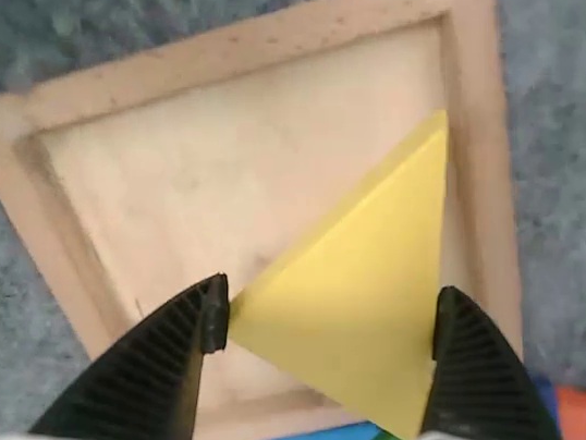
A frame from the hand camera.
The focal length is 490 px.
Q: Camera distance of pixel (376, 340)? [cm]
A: 12.0
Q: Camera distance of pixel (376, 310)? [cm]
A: 11.7
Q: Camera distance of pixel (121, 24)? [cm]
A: 12.1
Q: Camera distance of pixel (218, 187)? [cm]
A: 14.0
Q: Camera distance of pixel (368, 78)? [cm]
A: 13.1
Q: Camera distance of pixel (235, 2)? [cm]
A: 12.2
